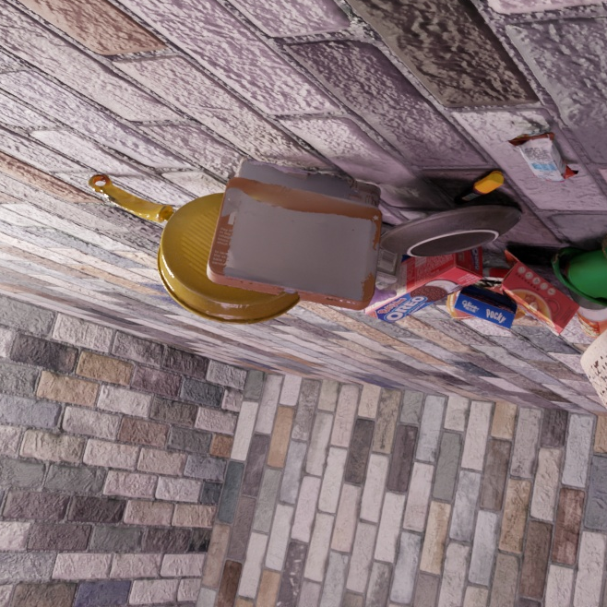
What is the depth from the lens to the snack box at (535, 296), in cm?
117.7
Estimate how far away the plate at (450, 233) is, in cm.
101.5
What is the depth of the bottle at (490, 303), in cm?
138.9
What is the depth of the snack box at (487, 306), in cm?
123.9
